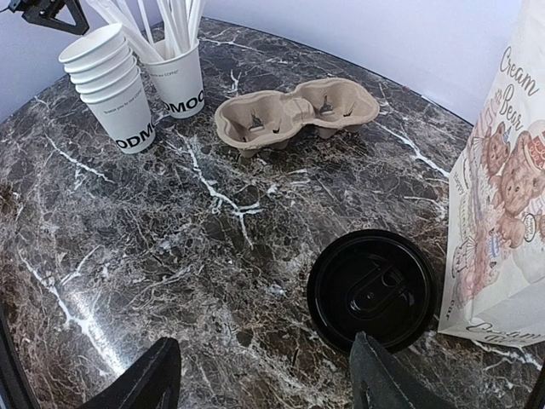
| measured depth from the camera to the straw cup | 14.6 inches |
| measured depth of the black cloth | not found |
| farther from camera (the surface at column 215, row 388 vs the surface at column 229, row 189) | the surface at column 229, row 189 |
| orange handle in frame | no |
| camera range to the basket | basket not found |
